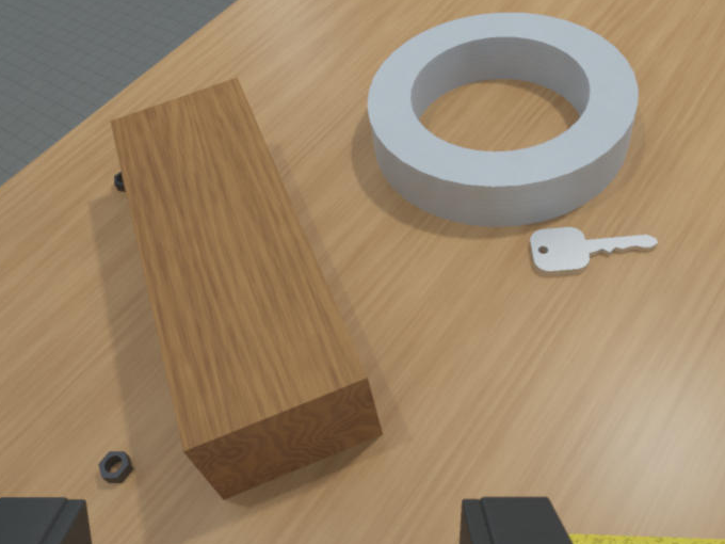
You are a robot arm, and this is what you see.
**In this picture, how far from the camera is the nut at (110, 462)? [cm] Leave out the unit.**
24.9

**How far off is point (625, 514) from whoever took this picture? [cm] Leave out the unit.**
21.8

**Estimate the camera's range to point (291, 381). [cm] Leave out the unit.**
21.5

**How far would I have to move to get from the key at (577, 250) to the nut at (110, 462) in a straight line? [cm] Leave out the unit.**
18.9

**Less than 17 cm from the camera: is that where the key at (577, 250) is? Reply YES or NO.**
NO

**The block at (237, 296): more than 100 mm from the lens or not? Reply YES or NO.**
YES

